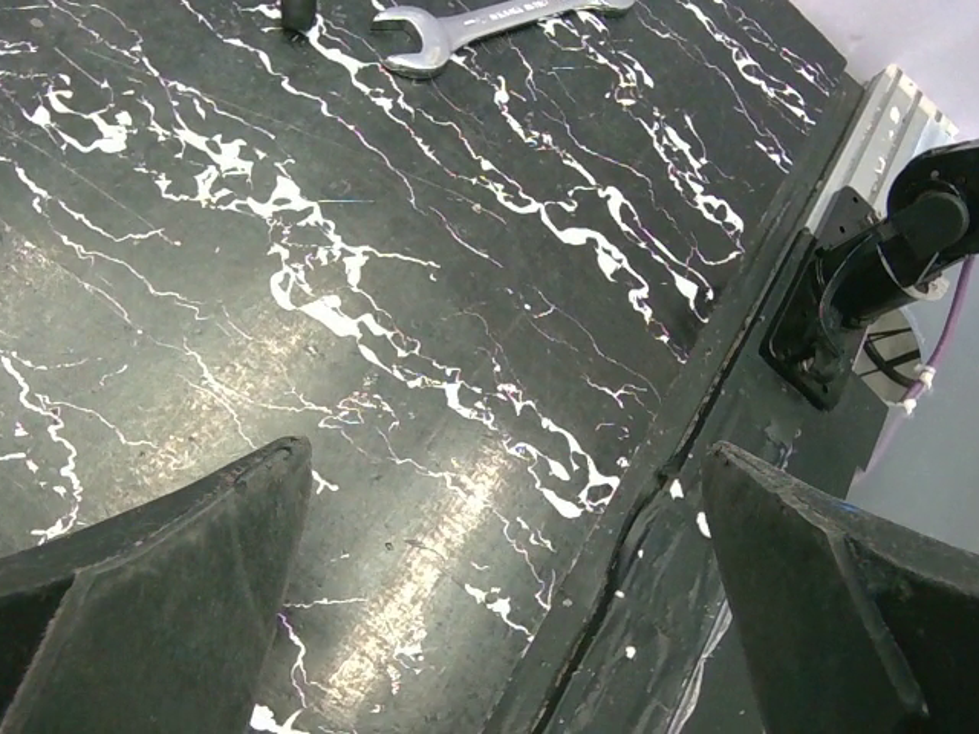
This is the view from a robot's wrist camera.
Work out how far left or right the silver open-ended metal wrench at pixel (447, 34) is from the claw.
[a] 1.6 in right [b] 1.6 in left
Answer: b
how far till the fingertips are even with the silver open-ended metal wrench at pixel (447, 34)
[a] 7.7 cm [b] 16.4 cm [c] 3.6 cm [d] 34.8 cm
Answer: d
